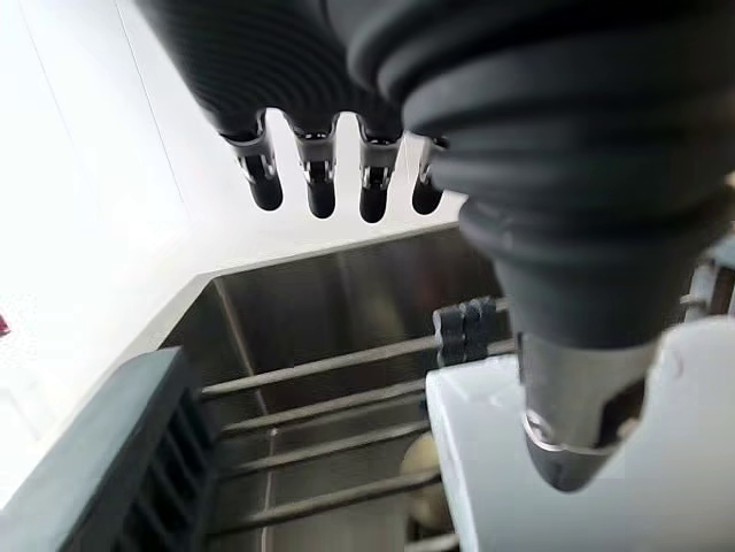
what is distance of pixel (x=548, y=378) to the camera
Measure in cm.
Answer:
7.0 centimetres.
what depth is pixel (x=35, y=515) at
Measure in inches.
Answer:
3.5 inches.
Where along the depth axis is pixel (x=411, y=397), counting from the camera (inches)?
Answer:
8.9 inches.
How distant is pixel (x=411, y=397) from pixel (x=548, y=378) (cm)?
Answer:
16.4 centimetres.
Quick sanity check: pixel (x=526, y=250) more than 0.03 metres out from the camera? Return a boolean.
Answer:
True
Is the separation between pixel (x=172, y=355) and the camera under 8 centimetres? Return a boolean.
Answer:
False
